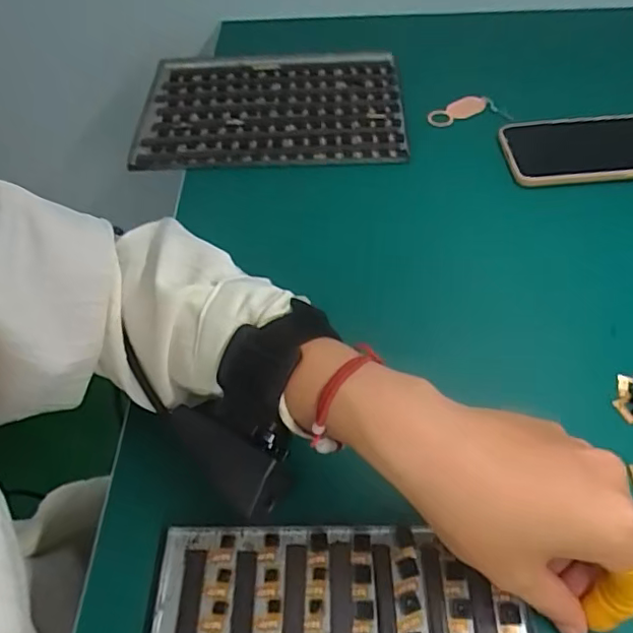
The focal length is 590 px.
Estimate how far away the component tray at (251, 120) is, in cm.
57.0
